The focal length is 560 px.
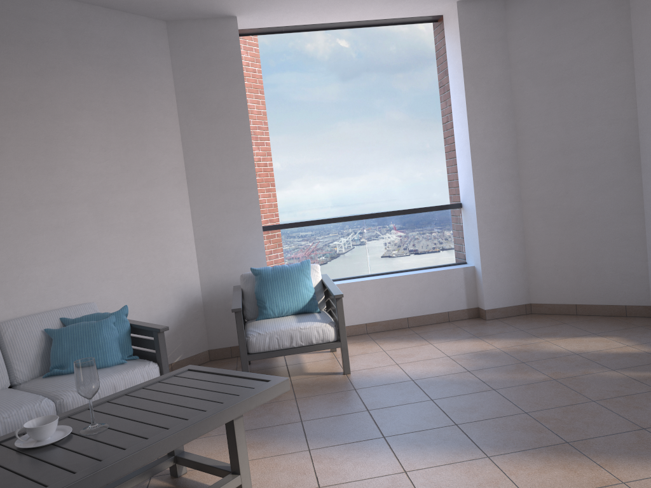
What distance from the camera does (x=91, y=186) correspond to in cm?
410

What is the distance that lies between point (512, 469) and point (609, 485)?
39cm

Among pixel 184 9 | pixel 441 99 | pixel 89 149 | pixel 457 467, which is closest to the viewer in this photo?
pixel 457 467

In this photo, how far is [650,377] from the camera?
338 cm

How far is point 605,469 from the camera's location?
2402 millimetres

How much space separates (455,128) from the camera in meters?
5.40

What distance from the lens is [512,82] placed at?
513 centimetres

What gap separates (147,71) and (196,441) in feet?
9.59

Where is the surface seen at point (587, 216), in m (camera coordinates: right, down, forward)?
(2.27, -0.24, 4.90)

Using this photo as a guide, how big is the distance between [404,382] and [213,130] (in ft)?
8.57

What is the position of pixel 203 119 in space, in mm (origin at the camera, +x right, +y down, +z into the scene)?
(-1032, -1059, 4780)

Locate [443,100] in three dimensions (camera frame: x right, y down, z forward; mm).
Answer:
(1178, -1432, 5633)

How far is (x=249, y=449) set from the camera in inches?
118

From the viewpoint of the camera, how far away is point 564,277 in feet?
16.7

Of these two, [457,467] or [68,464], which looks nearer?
[68,464]

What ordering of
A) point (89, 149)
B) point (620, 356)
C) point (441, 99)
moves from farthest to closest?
point (441, 99), point (89, 149), point (620, 356)

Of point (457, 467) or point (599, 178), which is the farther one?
point (599, 178)

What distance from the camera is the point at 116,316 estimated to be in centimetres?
363

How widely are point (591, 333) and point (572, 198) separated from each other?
1.22 m

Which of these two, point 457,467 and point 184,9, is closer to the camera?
point 457,467

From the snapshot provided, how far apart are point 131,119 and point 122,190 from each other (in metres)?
0.57

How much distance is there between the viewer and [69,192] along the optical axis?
13.0 feet

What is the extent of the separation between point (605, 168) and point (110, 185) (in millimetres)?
4022
